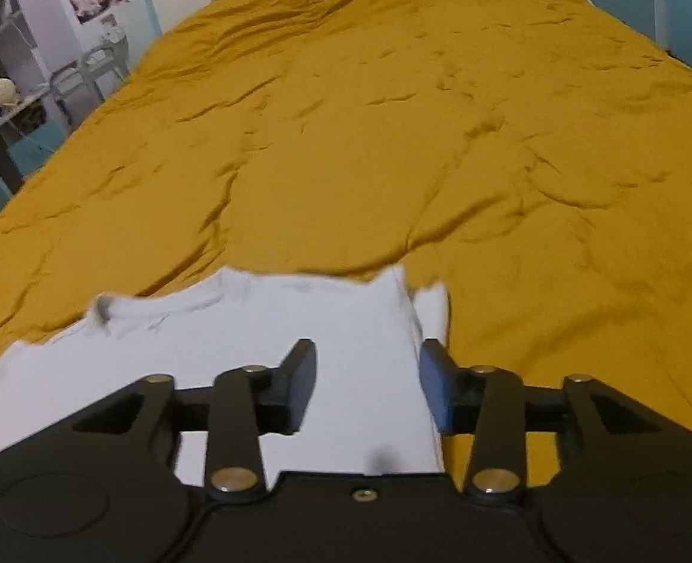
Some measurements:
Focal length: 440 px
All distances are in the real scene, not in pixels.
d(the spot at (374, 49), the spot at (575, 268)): 0.766 metres
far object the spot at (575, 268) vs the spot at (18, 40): the spot at (18, 40)
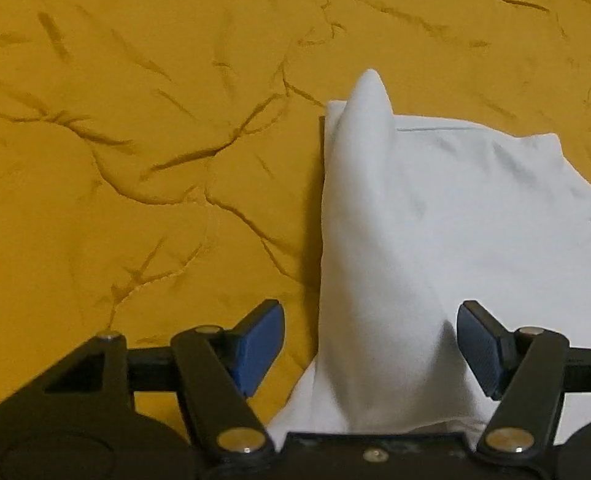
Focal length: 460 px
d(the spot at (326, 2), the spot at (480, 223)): 0.247 metres
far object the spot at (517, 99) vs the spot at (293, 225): the spot at (517, 99)
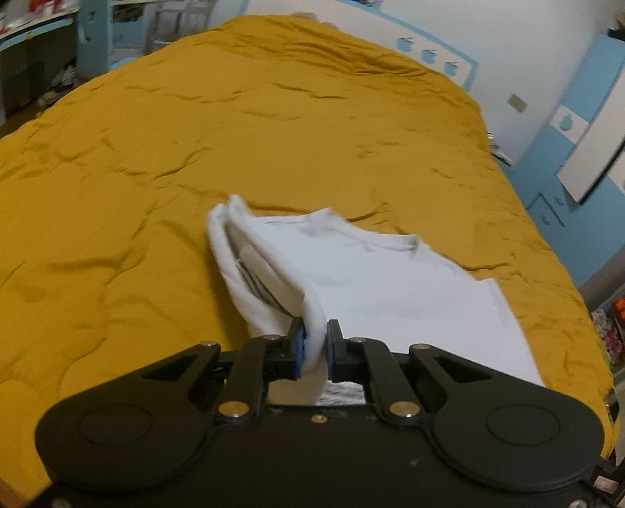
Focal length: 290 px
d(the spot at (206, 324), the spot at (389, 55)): 1.609 metres
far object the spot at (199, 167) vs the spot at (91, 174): the spot at (199, 167)
